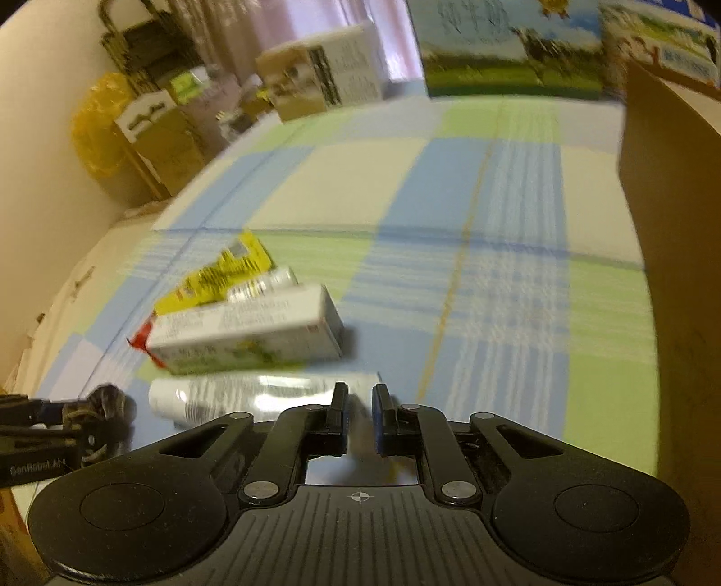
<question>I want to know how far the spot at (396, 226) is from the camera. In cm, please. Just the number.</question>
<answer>25</answer>
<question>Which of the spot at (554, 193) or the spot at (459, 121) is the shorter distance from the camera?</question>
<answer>spot at (554, 193)</answer>
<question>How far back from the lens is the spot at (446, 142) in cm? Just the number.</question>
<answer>32</answer>
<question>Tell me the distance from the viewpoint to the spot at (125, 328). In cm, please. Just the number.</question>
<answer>27</answer>
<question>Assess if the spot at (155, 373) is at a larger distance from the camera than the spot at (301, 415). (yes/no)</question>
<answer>Yes.</answer>
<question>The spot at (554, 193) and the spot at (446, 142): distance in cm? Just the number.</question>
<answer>14</answer>
